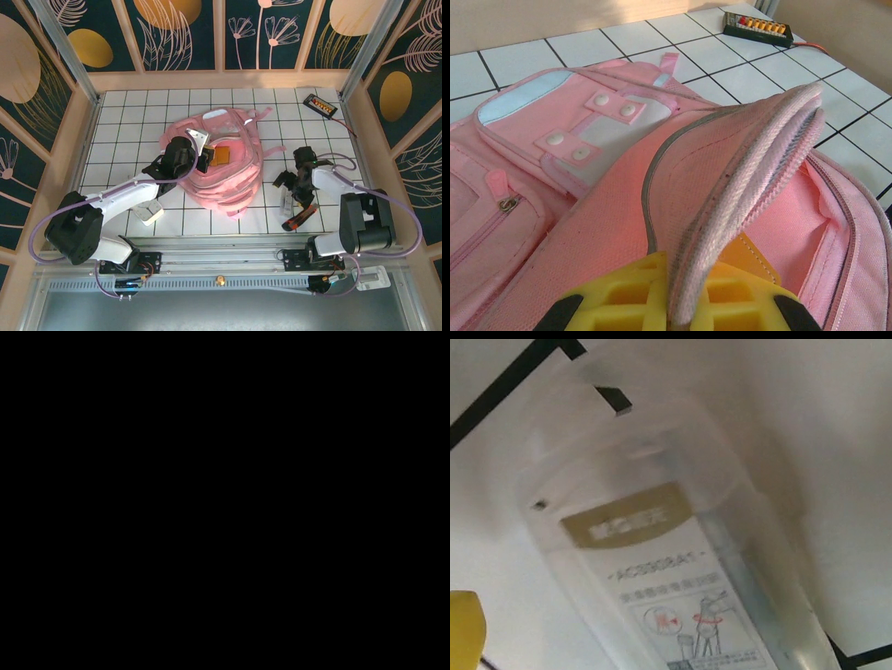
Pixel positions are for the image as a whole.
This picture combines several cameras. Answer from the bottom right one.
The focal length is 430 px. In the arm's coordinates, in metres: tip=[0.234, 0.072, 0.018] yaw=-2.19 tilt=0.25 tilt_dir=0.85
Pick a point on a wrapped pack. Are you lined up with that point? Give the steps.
Wrapped pack: at (660, 569)
Going straight down, the gripper lands at: (691, 611)
Offset right in the image: about -0.005 m
Offset up in the image: about 0.017 m
Image right, in the arm's axes = (cos(yaw), sin(yaw)) = (cos(-2.19), sin(-2.19)) = (-0.580, -0.814)
Image up, in the arm's axes = (-sin(yaw), cos(yaw)) = (0.814, -0.580)
Move = offset right * image right + offset up * image up = -0.005 * (-0.580, -0.814) + 0.017 * (0.814, -0.580) = (0.017, -0.006) m
Target = tip + move = (0.234, 0.072) + (0.017, -0.006) = (0.251, 0.066) m
Length of the move = sqrt(0.017^2 + (-0.006)^2) = 0.018 m
Lined up (within 0.02 m)? 0.018 < 0.02, so yes
